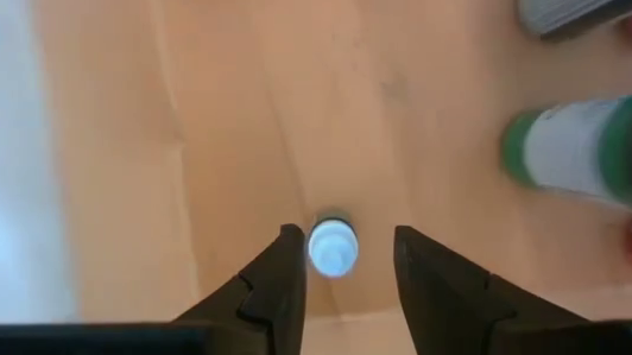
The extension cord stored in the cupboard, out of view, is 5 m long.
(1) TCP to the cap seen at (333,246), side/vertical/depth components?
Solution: 0.5 centimetres to the left, 0.1 centimetres down and 0.2 centimetres back.
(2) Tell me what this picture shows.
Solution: Two black gripper fingers reach toward a small upright object with a pale, round top on a wooden-looking surface, with a green and white cylinder and a grey object to the right.
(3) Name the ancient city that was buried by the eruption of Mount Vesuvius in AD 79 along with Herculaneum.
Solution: The city was Pompeii.
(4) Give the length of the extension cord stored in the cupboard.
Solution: The extension cord is 5 m long.
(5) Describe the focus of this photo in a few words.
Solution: Blurry and soft.
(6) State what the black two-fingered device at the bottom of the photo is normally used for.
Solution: It is normally used for grasping and holding objects.
